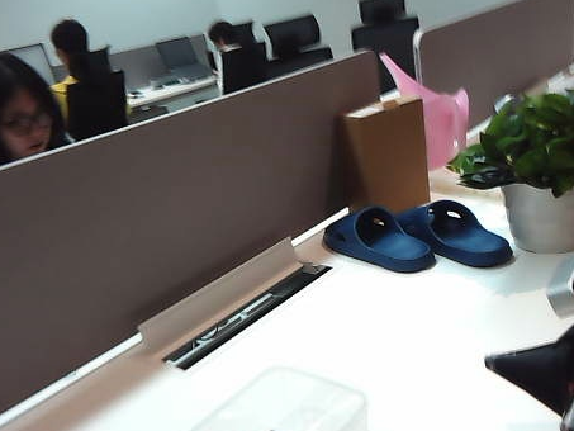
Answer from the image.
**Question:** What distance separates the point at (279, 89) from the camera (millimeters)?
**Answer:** 1077

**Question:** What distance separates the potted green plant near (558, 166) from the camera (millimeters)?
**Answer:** 888

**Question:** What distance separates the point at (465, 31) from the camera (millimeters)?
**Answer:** 1611

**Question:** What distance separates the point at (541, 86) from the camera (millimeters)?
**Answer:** 2056

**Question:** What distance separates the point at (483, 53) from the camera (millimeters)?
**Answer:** 1710

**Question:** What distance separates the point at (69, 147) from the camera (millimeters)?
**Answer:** 788

